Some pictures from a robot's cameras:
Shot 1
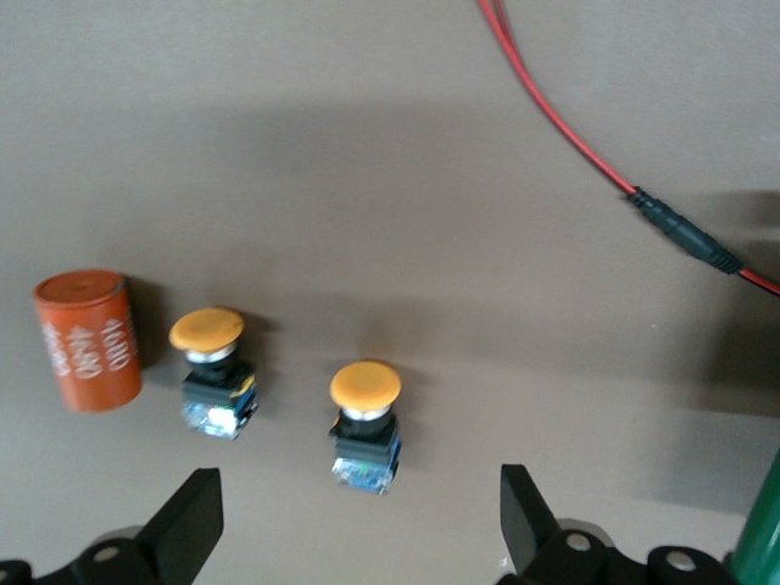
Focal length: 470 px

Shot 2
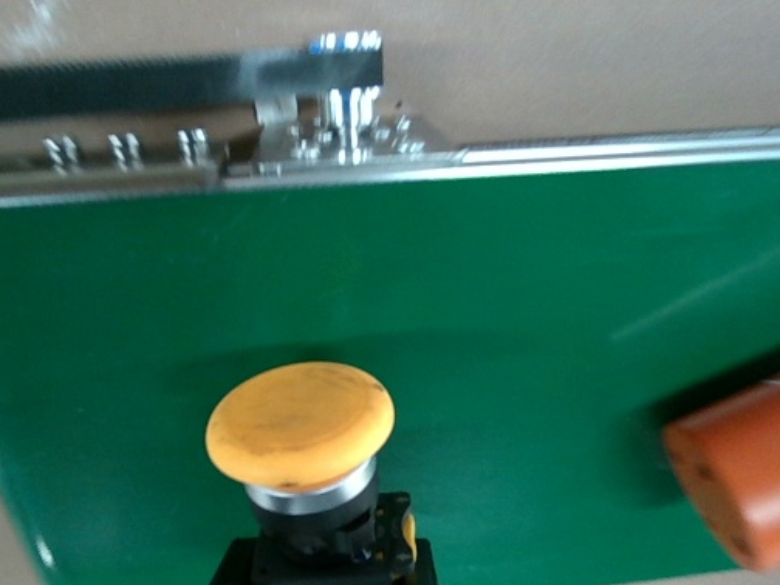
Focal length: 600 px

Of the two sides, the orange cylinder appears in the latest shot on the right.
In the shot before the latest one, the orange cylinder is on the left.
